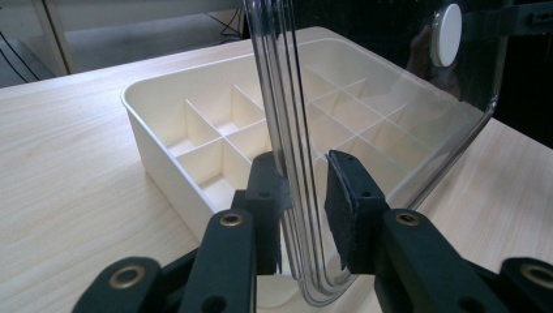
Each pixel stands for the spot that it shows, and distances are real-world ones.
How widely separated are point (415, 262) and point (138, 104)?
9.32 inches

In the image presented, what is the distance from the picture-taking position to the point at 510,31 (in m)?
0.24

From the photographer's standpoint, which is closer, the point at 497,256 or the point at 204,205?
the point at 204,205

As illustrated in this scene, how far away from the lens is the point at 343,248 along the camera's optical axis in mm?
85

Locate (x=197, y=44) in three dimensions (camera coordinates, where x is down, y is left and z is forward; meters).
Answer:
(-0.733, 0.519, 1.849)

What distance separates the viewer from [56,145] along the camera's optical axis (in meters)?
0.26

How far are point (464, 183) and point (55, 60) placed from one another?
5.101 feet

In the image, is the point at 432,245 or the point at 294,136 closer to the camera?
the point at 432,245

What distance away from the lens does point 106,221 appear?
0.727 ft

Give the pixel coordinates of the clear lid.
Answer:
(296,163)

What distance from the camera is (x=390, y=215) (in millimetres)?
73

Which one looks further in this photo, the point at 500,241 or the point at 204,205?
the point at 500,241

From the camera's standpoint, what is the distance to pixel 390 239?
0.220ft

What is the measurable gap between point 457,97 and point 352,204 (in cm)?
23.2

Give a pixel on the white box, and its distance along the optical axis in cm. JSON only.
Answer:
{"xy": [196, 124], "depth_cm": 26.9}

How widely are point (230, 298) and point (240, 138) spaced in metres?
0.22

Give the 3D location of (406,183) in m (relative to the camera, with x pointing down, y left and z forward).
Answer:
(0.018, -0.090, 0.195)

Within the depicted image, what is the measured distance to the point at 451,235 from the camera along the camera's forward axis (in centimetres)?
28.0

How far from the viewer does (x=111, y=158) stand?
26.4 centimetres
